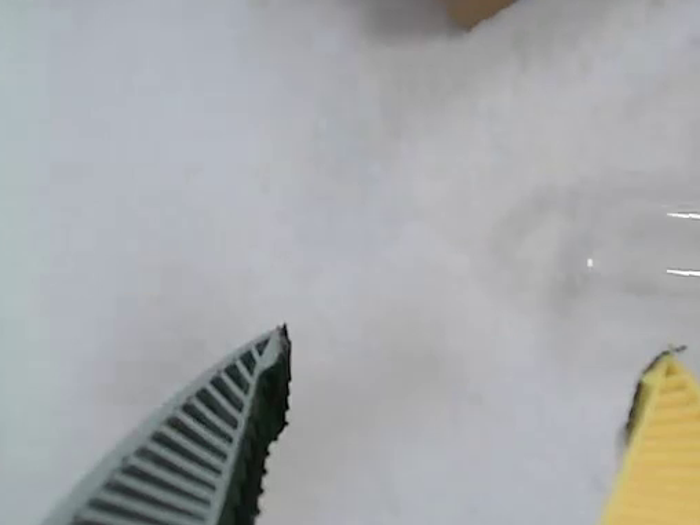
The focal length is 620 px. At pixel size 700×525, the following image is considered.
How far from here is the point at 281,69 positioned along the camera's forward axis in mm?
295

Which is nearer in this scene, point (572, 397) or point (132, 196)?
point (572, 397)

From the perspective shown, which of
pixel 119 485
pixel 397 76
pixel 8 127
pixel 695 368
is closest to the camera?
pixel 119 485

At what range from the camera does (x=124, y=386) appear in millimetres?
308

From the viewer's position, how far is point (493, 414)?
0.743 feet

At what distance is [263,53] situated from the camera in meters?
0.302

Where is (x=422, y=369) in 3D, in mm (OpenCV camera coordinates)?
(28, 41, 241)

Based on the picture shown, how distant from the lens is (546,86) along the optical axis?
236 millimetres

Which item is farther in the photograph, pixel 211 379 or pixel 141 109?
pixel 141 109

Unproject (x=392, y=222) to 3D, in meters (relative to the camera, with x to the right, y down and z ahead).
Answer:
(0.017, -0.016, 0.256)

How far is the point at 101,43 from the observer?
36.1 cm

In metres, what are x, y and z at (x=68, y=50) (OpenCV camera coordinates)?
(-0.171, -0.129, 0.375)

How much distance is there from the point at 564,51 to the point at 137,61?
9.02 inches

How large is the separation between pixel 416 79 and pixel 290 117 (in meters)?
0.063

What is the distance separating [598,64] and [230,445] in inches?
7.84

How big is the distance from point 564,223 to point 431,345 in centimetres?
6.6

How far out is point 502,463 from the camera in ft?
0.732

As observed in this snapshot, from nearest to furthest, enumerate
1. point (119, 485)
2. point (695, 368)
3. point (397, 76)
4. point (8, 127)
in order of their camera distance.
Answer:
1. point (119, 485)
2. point (695, 368)
3. point (397, 76)
4. point (8, 127)

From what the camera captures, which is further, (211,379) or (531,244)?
(531,244)

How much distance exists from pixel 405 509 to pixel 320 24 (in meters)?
0.213

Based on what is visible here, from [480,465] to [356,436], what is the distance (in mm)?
50

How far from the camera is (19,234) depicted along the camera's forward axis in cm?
36.6

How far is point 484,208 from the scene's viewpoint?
0.239m
